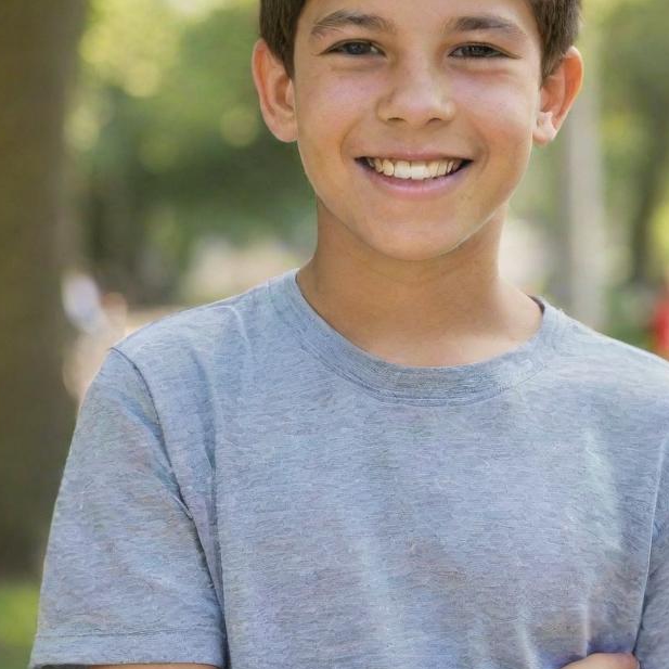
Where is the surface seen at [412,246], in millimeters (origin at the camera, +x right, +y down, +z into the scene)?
(90, -101, 2109)

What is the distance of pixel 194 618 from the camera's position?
195cm

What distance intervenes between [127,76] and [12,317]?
30.0 meters

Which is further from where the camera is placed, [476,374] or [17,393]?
[17,393]

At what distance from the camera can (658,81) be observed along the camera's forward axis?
108ft

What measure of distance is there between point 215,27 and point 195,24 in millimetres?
1901

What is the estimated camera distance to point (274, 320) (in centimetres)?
215

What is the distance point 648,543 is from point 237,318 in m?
0.54

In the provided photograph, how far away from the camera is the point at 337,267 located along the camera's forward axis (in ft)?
7.15

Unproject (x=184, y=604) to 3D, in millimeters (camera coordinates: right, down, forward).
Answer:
(-158, 285, 1952)

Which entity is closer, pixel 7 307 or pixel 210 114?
pixel 7 307

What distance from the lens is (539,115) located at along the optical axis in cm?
229

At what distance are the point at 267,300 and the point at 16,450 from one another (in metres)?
8.41

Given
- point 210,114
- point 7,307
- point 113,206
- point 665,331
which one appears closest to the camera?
point 7,307

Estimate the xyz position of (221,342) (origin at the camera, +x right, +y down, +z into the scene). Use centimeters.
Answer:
(-13, 1, 210)

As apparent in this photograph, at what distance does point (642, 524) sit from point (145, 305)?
5007cm

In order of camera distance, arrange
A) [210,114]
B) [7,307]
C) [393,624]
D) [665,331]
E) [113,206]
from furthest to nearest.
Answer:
[113,206] > [210,114] > [665,331] > [7,307] > [393,624]

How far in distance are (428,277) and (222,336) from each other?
26 cm

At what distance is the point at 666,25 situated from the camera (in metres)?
31.1

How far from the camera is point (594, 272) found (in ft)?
46.2

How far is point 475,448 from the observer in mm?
2031

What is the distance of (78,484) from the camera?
2000mm
